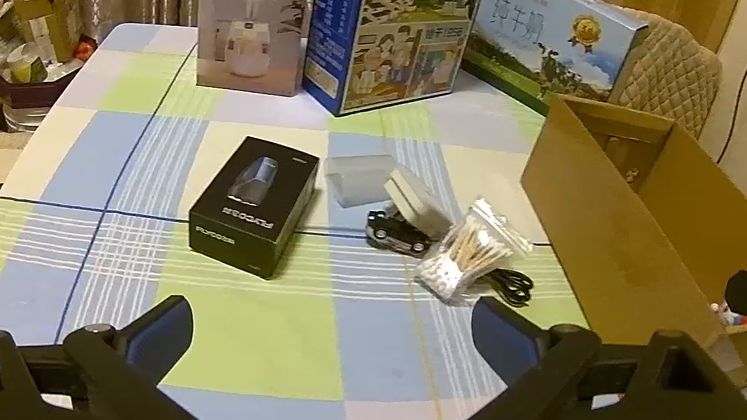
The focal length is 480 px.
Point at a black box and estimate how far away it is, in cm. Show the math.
Location: (247, 211)
Opposite edges: (210, 182), (296, 223)
Span in pixels = sqrt((296 - 210)^2 + (223 - 182)^2) = 95 px
Real span ≈ 8.4 cm
Distance from the camera = focal length * real span / span in pixels = 480 * 8.4 / 95 = 42.4 cm
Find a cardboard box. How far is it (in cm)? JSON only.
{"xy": [648, 229], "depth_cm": 32.8}
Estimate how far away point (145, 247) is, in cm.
39.7
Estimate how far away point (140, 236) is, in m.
0.404
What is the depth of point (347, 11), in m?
0.534
